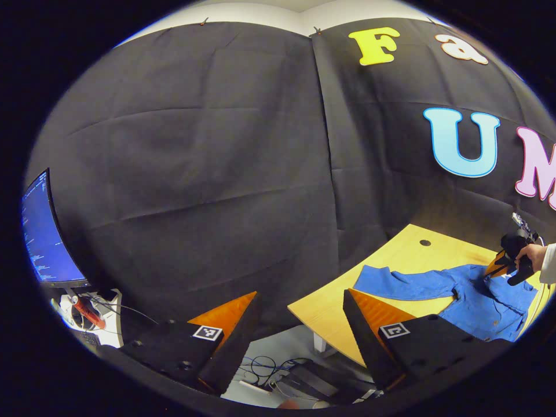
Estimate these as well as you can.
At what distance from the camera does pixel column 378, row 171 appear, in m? 0.804 meters
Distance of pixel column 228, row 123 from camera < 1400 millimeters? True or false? true
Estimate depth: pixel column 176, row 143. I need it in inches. 21.2 inches
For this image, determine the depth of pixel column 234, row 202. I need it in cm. 67.2 centimeters
